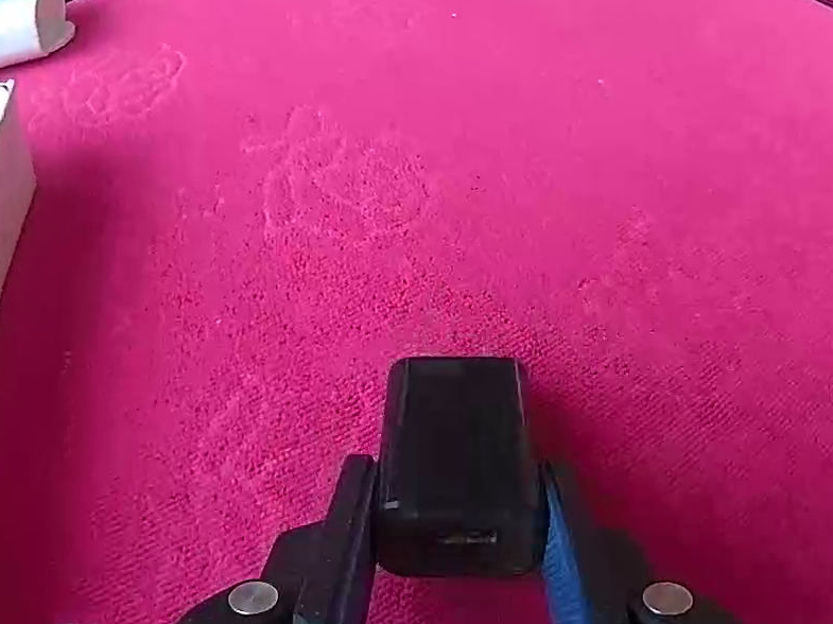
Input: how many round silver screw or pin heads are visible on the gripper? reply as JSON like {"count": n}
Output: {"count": 2}
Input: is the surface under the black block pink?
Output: Yes, the surface is bright pink.
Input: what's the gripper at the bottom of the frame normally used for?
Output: grasping and picking up objects
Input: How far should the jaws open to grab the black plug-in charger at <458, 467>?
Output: 2.7 centimeters.
